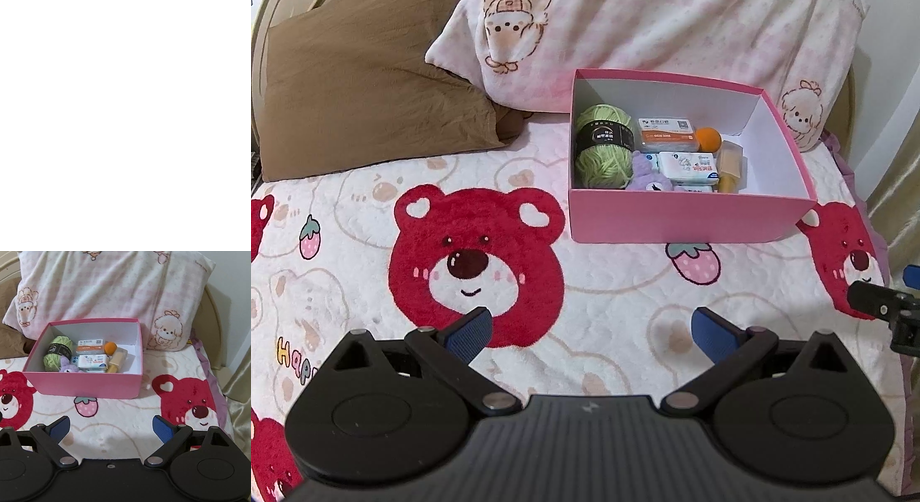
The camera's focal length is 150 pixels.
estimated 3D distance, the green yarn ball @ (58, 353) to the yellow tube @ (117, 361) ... 6.5 in
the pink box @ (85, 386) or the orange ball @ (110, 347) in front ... The pink box
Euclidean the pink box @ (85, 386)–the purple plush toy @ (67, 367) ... 3.3 in
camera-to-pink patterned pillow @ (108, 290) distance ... 15.0 in
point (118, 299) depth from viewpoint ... 15.7 in
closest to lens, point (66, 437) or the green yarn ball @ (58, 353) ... Point (66, 437)
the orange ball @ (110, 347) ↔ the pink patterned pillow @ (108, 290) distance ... 6.9 in
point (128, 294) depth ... 15.2 in
